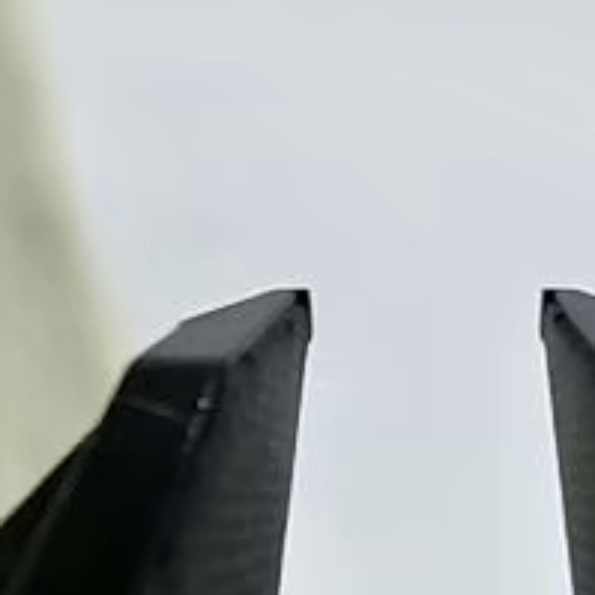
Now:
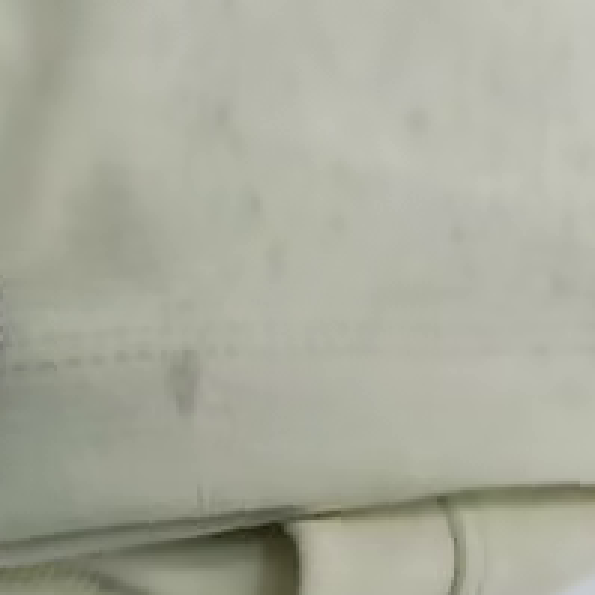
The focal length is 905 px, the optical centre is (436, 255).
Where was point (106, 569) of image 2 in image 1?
out of view
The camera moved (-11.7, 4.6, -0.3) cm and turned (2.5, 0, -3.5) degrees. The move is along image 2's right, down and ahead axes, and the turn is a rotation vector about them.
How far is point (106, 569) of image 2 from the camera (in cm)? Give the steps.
In image 1: out of view, so can't triangulate
Depth ≈ 9.2 cm
